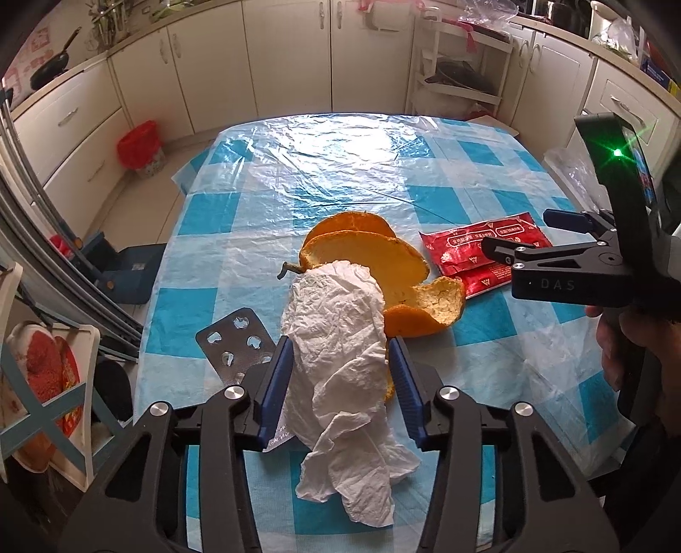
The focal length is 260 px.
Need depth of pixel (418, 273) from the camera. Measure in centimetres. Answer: 16.6 cm
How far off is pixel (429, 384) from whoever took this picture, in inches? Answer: 3.3 in
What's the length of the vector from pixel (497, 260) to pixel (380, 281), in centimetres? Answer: 8.9 cm
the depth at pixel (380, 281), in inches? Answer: 6.8 in
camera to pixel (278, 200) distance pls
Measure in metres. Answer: 0.239 m
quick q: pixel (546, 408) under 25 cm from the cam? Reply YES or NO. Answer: YES
